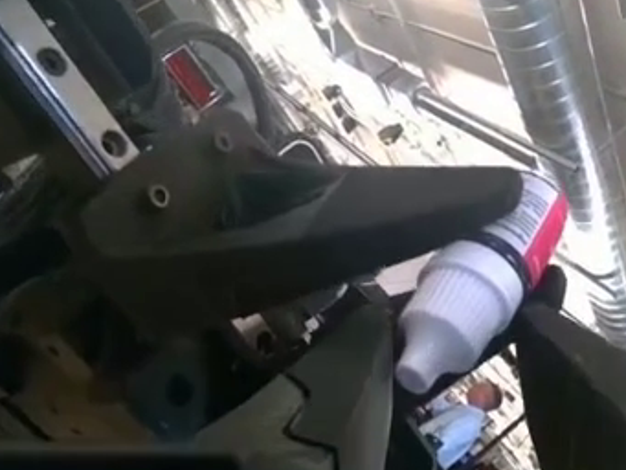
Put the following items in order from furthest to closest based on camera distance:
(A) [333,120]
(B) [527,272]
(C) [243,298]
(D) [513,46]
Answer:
1. (A) [333,120]
2. (D) [513,46]
3. (C) [243,298]
4. (B) [527,272]

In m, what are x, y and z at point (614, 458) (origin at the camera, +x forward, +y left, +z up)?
(0.065, -0.035, -0.026)

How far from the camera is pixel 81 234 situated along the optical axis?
0.450 ft

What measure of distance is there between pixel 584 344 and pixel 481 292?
2.5 cm

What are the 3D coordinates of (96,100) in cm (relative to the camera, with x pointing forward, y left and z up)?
(14.4, 4.8, 3.1)

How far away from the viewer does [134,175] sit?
14.3 cm

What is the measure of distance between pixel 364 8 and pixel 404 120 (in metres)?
0.815

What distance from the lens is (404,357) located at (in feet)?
0.326

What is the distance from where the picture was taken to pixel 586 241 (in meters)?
3.174

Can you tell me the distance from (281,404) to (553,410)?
1.62 inches

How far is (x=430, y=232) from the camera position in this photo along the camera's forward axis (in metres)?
0.114

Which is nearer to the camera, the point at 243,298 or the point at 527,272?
the point at 527,272

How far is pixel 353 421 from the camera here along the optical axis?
6.5 cm

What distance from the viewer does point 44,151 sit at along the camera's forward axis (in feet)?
0.466

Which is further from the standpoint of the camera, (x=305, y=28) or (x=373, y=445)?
(x=305, y=28)

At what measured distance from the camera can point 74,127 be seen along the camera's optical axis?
14.0cm

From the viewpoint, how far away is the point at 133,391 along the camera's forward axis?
0.160 m

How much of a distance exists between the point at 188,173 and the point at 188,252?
26mm

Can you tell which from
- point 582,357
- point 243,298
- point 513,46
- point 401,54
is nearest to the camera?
point 582,357

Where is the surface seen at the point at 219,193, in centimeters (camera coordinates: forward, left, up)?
(15.1, 2.2, 1.0)

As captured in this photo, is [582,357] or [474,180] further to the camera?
[474,180]

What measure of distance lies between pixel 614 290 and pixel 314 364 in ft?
12.088

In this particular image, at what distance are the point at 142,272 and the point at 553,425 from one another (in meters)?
0.091
